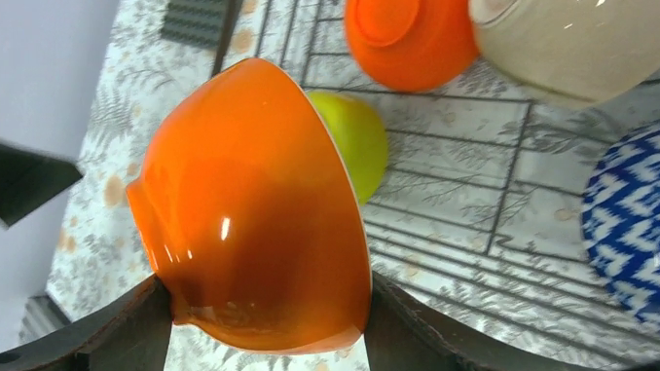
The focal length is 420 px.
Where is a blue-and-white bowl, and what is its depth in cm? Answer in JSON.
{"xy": [637, 222], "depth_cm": 18.3}
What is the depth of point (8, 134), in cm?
64.0
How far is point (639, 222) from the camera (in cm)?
18.3
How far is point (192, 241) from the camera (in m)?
0.121
